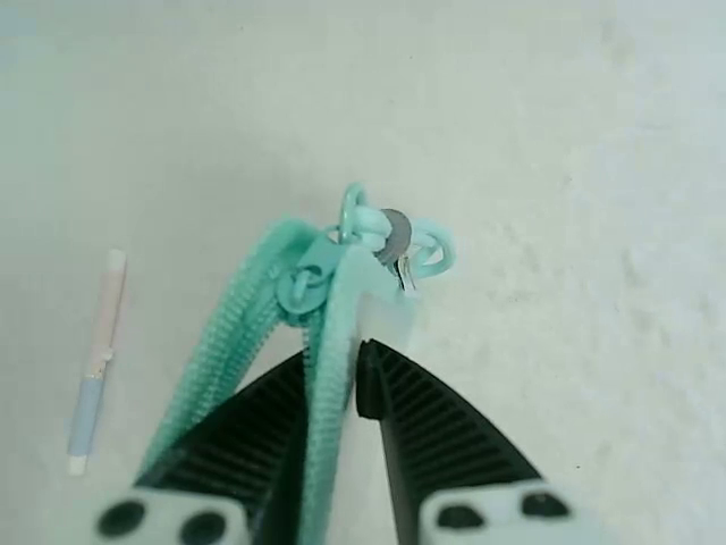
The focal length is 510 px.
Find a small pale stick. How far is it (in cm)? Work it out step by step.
Location: (96, 361)
Endpoints: (74, 476), (121, 252)
Apparent size = sqrt((121 - 74)**2 + (476 - 252)**2) = 229 px
True size ~ 13.9 cm
Distance from the camera = focal length * true size / apparent size = 510 * 13.9 / 229 = 31.0 cm
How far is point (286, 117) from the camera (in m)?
0.299
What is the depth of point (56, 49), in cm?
33.0
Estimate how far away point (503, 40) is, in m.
0.280
